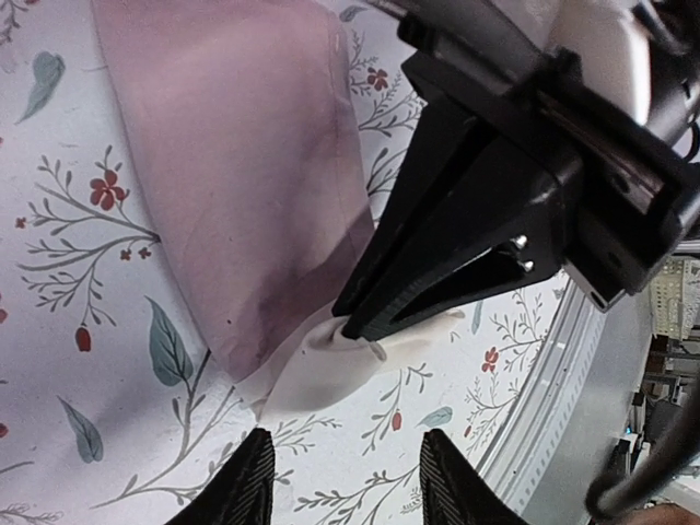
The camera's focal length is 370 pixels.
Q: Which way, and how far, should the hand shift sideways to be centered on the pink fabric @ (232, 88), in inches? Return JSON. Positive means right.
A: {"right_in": -1.7}
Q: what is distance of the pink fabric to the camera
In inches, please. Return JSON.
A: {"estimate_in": 5.0}
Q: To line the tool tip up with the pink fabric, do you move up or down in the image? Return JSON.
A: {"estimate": "up"}
